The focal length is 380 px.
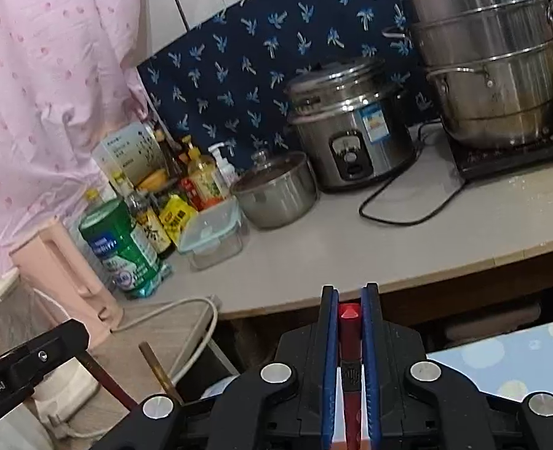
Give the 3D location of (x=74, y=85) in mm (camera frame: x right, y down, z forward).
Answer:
(-574, -363, 895)

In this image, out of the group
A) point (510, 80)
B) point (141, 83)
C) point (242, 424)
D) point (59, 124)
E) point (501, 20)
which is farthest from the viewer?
point (141, 83)

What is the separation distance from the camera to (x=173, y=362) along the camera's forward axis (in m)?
0.529

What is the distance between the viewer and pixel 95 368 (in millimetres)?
187

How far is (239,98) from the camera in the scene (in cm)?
109.8

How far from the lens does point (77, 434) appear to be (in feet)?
1.474

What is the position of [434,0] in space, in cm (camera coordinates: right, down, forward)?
(24.9, -37.6, 51.6)

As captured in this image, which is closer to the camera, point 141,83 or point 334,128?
point 334,128

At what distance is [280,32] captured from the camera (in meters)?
0.937

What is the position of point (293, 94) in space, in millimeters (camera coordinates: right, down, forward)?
(29, -276, 780)

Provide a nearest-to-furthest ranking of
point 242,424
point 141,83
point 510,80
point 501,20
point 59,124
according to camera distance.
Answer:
point 242,424 < point 501,20 < point 510,80 < point 59,124 < point 141,83

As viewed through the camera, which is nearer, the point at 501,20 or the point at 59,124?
the point at 501,20

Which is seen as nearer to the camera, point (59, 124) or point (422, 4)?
point (422, 4)

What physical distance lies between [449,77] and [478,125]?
103mm

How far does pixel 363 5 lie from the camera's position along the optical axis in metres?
0.833

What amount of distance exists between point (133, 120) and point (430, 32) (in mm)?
950

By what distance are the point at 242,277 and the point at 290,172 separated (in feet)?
0.790

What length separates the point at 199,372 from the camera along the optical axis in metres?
0.621

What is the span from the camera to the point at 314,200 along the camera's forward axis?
85.5 centimetres

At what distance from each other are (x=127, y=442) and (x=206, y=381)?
61.5 centimetres

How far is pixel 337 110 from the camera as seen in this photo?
0.727 metres

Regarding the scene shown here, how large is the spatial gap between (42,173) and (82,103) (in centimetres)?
26.3

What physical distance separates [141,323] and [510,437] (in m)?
0.700
